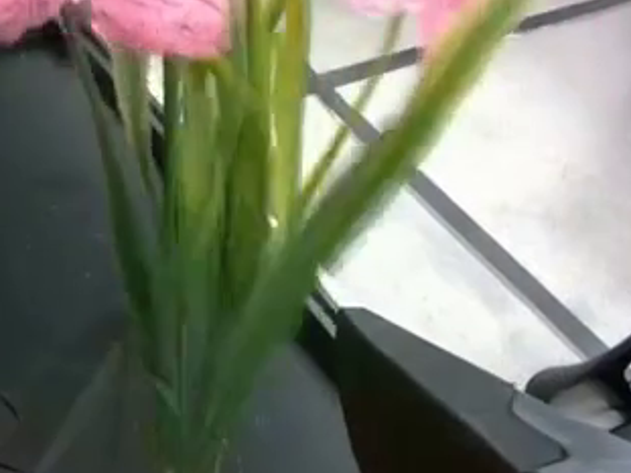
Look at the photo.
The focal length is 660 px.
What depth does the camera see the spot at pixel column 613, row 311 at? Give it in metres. approx. 1.74 meters
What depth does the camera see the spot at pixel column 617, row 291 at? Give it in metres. approx. 1.79 meters
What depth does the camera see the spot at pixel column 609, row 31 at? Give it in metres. approx. 2.71 meters
